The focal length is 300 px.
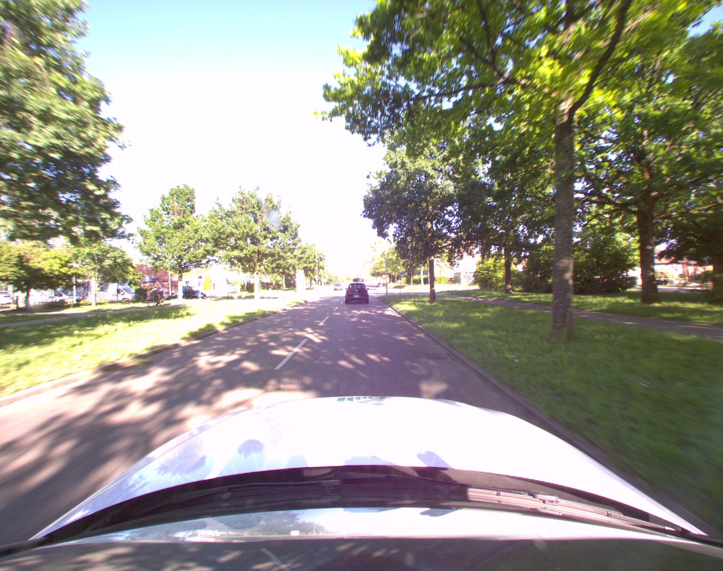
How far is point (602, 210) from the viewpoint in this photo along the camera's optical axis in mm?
15486

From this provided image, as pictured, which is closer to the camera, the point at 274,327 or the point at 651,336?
the point at 651,336

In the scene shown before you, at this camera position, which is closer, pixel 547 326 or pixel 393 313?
pixel 547 326

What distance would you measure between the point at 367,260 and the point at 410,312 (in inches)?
1958

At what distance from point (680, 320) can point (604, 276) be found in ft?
53.8

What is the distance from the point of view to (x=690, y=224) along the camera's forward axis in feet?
55.5

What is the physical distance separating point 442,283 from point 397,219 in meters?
50.7

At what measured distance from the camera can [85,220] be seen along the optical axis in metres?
8.96

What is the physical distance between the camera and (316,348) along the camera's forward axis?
734 centimetres

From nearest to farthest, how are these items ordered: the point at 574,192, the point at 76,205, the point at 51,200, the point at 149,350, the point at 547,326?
the point at 574,192 < the point at 547,326 < the point at 149,350 < the point at 51,200 < the point at 76,205

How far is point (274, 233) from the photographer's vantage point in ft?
87.3

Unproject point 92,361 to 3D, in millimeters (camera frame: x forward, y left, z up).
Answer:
(6135, 5569, -1556)

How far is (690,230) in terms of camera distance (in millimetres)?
17263

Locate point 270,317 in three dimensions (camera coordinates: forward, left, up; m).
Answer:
(15.11, 4.60, -1.62)

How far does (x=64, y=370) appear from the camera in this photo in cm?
559

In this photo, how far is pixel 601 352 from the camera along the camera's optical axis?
540cm

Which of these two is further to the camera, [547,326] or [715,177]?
[715,177]

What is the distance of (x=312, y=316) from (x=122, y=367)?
9091 millimetres

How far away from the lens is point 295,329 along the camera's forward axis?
10.5 meters

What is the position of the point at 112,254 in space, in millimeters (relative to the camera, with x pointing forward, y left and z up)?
(20619, 17404, 2128)

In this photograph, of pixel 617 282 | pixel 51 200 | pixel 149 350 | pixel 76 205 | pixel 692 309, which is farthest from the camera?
pixel 617 282

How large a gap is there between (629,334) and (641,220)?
9017mm

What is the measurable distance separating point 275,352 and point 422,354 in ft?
11.1
